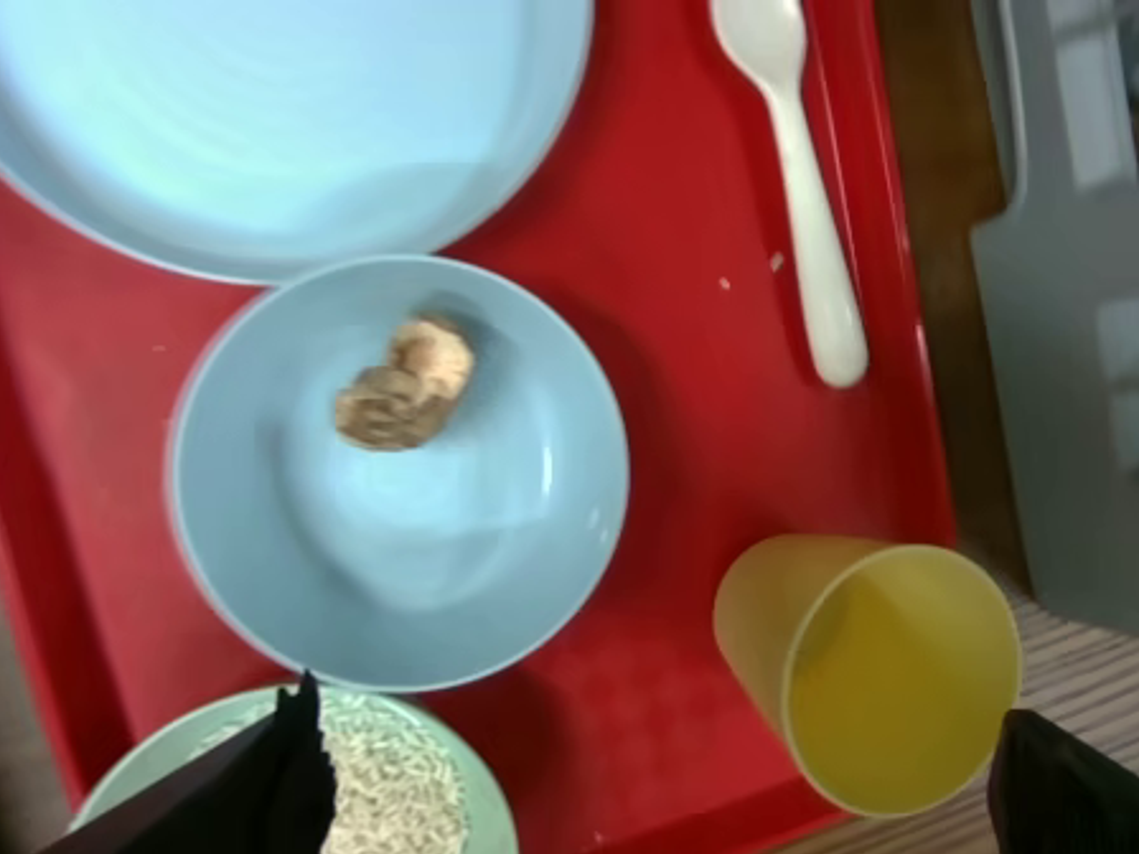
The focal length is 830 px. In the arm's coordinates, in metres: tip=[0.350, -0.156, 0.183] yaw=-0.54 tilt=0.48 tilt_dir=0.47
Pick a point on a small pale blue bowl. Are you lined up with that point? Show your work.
Small pale blue bowl: at (402, 562)
Where the gripper would land: (513, 534)
Offset right in the image ≈ -0.035 m
Offset up in the image ≈ -0.008 m
Image right, in the arm's axes = (cos(yaw), sin(yaw)) = (cos(-0.54), sin(-0.54)) = (0.858, -0.514)
Image up, in the arm's axes = (-sin(yaw), cos(yaw)) = (0.514, 0.858)
Move = offset right · image right + offset up · image up = -0.035 · (0.858, -0.514) + (-0.008) · (0.514, 0.858) = (-0.034, 0.011) m
New position = tip + move = (0.350, -0.156) + (-0.034, 0.011) = (0.316, -0.145) m
Distance to move = √((-0.034)² + 0.011²) = 0.036 m
Lined up (within 0.02 m)? 0.036 ≥ 0.02, so no
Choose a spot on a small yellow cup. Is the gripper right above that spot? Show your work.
Small yellow cup: at (868, 631)
Where the gripper would land: (513, 534)
Offset right in the image ≈ 0.116 m
Offset up in the image ≈ -0.033 m
Image right, in the arm's axes = (cos(yaw), sin(yaw)) = (cos(-0.54), sin(-0.54)) = (0.858, -0.514)
Image up, in the arm's axes = (-sin(yaw), cos(yaw)) = (0.514, 0.858)
Move = offset right · image right + offset up · image up = 0.116 · (0.858, -0.514) + (-0.033) · (0.514, 0.858) = (0.083, -0.088) m
New position = tip + move = (0.350, -0.156) + (0.083, -0.088) = (0.433, -0.244) m
Distance to move = √(0.083² + (-0.088)²) = 0.121 m
Lined up (within 0.02 m)? 0.121 ≥ 0.02, so no
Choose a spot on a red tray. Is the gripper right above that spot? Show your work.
Red tray: at (624, 740)
Where the gripper would land: (513, 534)
Offset right in the image ≈ 0.039 m
Offset up in the image ≈ -0.077 m
Image right, in the arm's axes = (cos(yaw), sin(yaw)) = (cos(-0.54), sin(-0.54)) = (0.858, -0.514)
Image up, in the arm's axes = (-sin(yaw), cos(yaw)) = (0.514, 0.858)
Move = offset right · image right + offset up · image up = 0.039 · (0.858, -0.514) + (-0.077) · (0.514, 0.858) = (-0.006, -0.086) m
New position = tip + move = (0.350, -0.156) + (-0.006, -0.086) = (0.344, -0.242) m
Distance to move = √((-0.006)² + (-0.086)²) = 0.086 m
Lined up (within 0.02 m)? 0.086 ≥ 0.02, so no
